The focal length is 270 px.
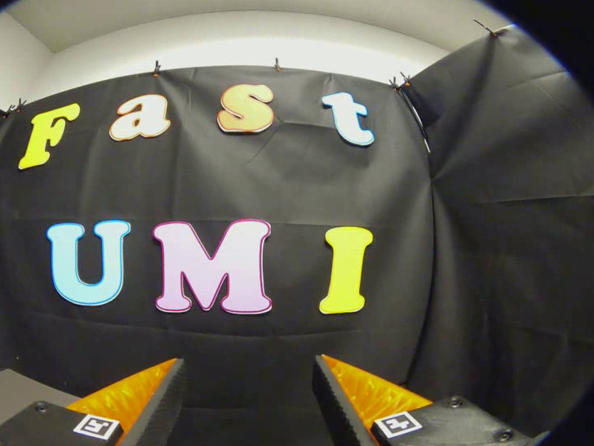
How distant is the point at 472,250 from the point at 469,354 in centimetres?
40.1

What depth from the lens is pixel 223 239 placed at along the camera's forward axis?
767 mm

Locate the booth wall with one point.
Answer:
[229, 341]

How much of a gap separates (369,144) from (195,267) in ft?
2.536

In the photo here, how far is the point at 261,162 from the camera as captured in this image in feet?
2.779

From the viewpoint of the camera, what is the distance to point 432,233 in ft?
3.014

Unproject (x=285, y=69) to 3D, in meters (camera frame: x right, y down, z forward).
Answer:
(-0.015, -0.745, 0.951)

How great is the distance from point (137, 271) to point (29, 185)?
27.84 inches

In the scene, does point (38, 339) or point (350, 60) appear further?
point (350, 60)

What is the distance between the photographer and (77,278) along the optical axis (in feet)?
2.166

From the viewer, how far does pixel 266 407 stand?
26.95 inches

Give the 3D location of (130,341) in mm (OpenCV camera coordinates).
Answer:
(-528, 432, 656)

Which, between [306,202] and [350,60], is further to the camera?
[350,60]

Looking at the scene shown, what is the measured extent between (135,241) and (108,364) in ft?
1.705

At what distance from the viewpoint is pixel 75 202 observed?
0.714 m

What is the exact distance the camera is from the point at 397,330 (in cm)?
81.9

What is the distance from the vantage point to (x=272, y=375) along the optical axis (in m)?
0.716

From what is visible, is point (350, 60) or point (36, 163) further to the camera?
point (350, 60)
